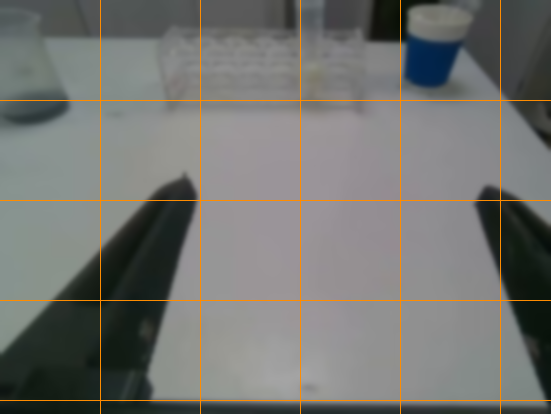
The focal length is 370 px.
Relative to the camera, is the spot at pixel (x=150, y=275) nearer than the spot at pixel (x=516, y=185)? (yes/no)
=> yes
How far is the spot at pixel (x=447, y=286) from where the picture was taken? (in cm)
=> The spot at pixel (x=447, y=286) is at a depth of 25.8 centimeters.
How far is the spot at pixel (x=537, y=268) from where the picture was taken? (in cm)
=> The spot at pixel (x=537, y=268) lies at roughly 8.3 centimeters from the camera.
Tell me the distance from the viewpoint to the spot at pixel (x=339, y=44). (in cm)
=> Seen from the camera, the spot at pixel (x=339, y=44) lies at a depth of 44.5 centimeters.
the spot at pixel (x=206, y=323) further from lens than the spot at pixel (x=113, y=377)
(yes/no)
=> yes
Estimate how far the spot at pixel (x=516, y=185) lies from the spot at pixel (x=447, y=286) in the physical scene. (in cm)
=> The distance from the spot at pixel (x=447, y=286) to the spot at pixel (x=516, y=185) is 15.4 centimeters.
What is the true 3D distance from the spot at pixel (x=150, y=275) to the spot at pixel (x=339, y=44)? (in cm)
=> distance from the spot at pixel (x=150, y=275) to the spot at pixel (x=339, y=44) is roughly 42.4 centimeters
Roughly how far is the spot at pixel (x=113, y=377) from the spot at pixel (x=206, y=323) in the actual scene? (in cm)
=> As the crow flies, the spot at pixel (x=113, y=377) to the spot at pixel (x=206, y=323) is 19.0 centimeters.
